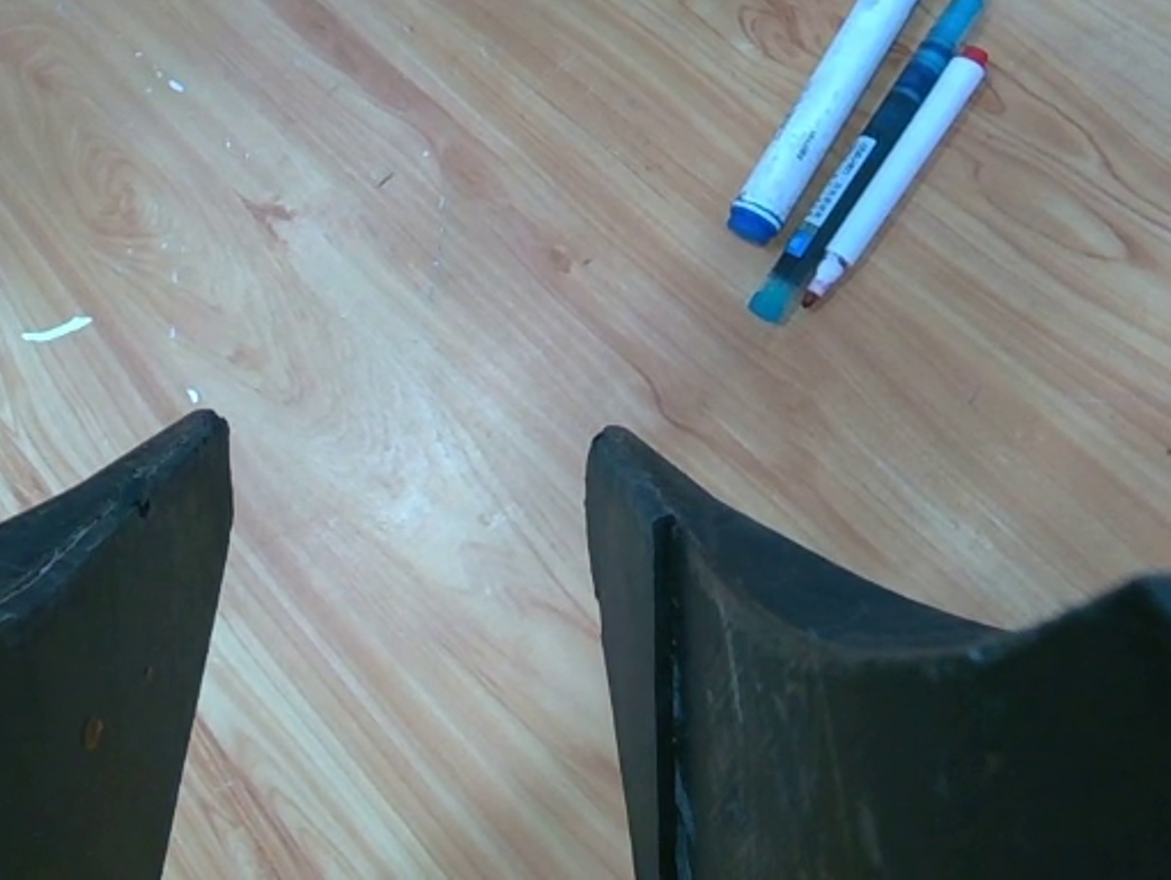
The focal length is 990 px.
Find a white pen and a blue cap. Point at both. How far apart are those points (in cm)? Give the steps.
White pen: pixel (965, 70), depth ≈ 27.6 cm
Blue cap: pixel (749, 224), depth ≈ 28.6 cm
Difference across the image ≈ 7.2 cm
Depth difference = 28.6 - 27.6 = 1.0 cm
Total distance = √(difference across the image² + depth difference²) = √(7.2² + 1.0²) = 7.3 cm
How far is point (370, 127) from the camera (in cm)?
35.3
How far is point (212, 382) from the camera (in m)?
0.35
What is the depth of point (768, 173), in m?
0.28
